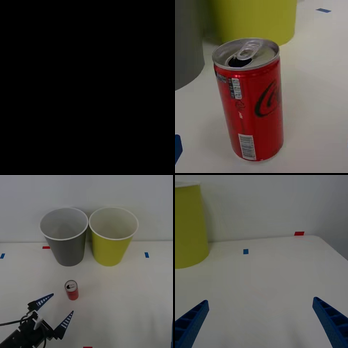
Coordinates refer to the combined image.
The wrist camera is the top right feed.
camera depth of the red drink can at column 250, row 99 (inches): 6.7
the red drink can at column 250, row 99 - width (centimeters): 4.9
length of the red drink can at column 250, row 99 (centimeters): 11.0
